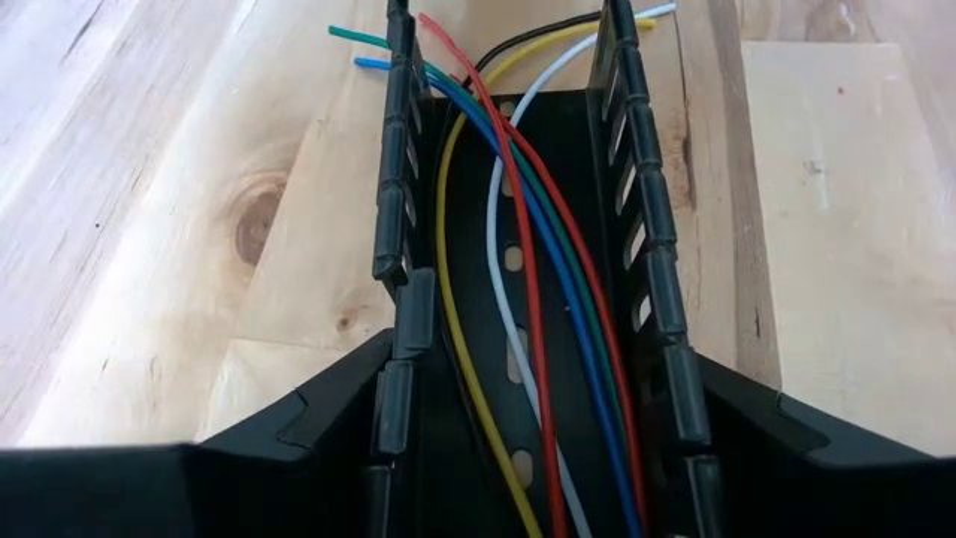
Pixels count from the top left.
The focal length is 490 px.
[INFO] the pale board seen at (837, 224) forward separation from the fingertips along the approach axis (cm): 2
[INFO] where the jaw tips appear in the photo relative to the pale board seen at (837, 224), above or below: below
